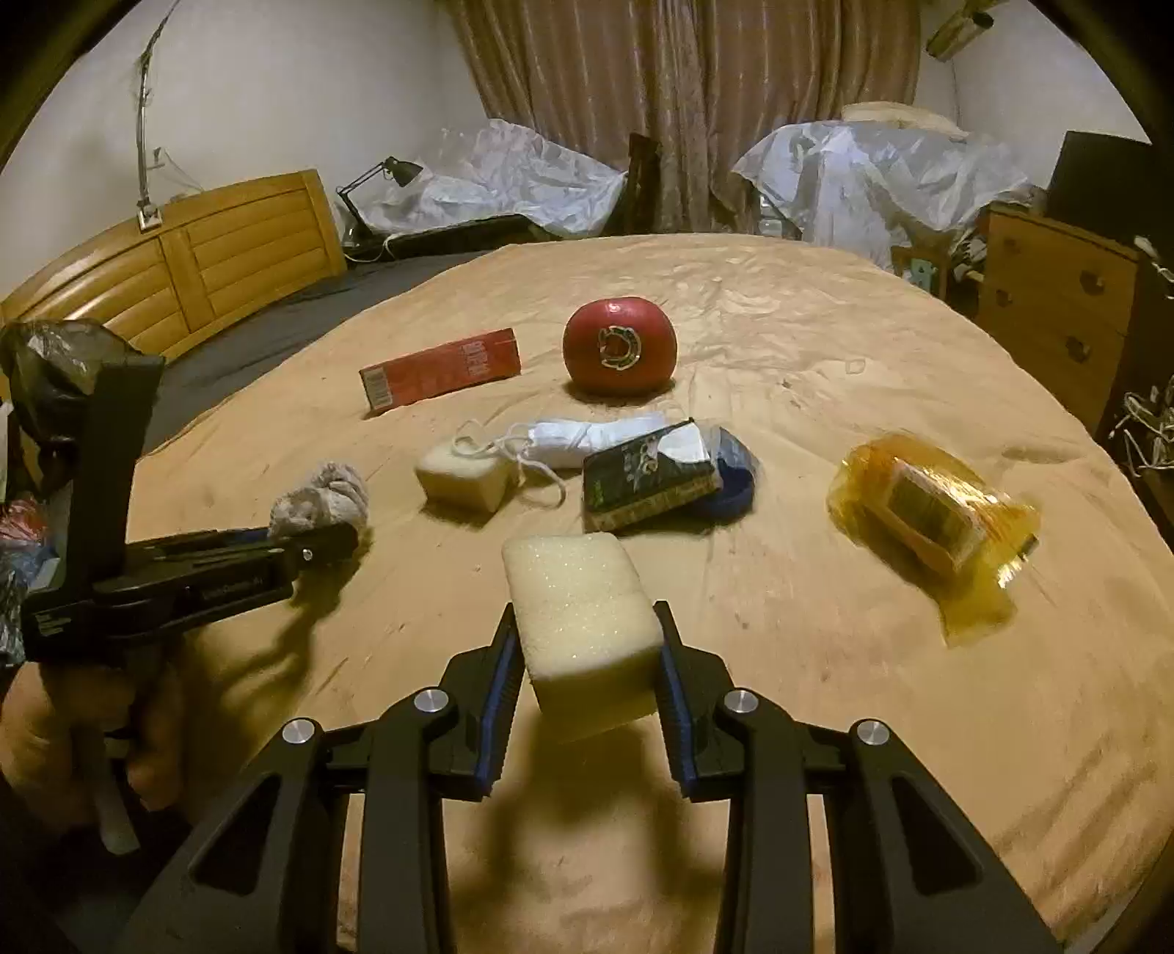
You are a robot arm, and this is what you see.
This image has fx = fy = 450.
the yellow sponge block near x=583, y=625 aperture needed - 3 cm
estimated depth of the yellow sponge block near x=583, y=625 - 10 cm
